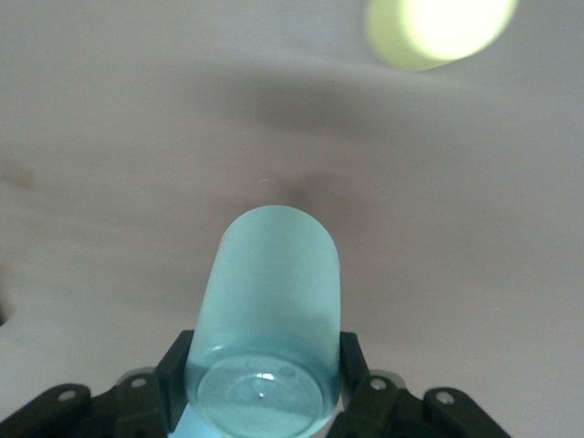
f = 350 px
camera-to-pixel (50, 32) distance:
27 cm
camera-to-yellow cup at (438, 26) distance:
19 cm
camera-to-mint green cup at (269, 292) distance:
13 cm
